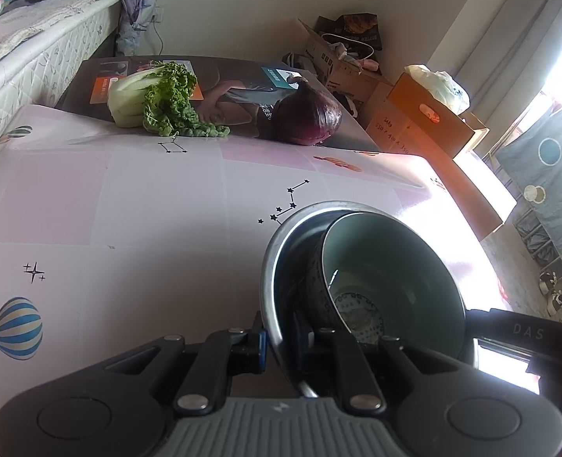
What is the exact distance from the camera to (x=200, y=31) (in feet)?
4.091

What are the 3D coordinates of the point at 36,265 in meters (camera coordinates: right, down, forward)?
(-0.168, 0.022, 0.147)

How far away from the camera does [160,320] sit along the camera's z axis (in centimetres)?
16.1

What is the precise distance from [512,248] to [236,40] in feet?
7.146

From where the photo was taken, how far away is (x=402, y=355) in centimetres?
7.7

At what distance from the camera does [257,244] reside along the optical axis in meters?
0.221

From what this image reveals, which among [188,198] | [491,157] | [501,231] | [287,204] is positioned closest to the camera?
[188,198]

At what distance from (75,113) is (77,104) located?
0.027 meters

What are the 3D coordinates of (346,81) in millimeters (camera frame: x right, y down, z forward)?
(324, -735, 1294)

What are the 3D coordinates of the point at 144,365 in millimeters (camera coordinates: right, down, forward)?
(-41, 40, 73)

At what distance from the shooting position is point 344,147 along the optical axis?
468mm

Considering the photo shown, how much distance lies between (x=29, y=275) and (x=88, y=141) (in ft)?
0.516

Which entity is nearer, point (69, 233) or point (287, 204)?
point (69, 233)

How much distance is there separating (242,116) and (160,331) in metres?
0.362

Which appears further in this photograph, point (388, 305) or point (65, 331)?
point (388, 305)

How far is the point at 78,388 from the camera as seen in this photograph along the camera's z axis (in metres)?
0.052

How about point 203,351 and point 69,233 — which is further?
point 69,233

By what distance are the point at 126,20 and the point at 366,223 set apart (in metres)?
1.411

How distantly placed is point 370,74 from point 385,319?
1.364 m

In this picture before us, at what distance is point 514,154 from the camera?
5.680ft

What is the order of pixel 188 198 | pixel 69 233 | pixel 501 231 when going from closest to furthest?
pixel 69 233 < pixel 188 198 < pixel 501 231

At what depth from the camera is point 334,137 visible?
0.482 metres

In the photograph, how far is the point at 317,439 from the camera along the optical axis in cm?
4.6
